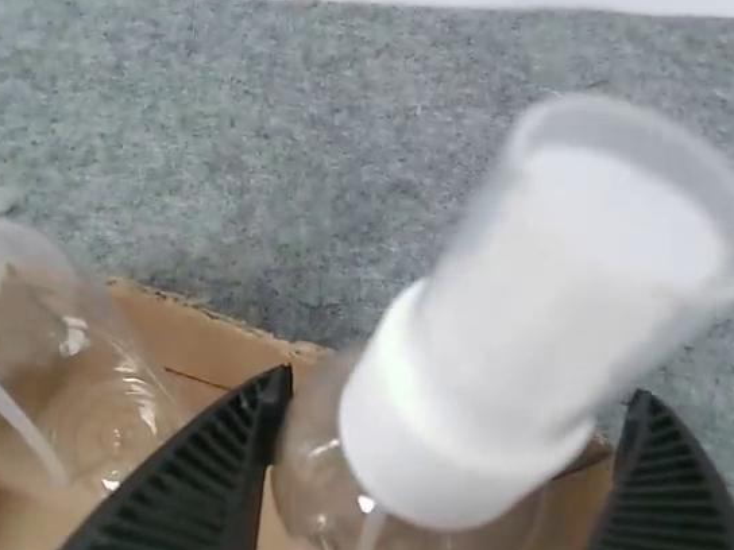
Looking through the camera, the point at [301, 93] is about 34 centimetres away.
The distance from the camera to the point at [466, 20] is 37 centimetres.
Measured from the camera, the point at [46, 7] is 37 centimetres away.
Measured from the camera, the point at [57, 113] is 34 centimetres away.
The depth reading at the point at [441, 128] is 34 centimetres.
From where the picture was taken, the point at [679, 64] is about 35 centimetres away.
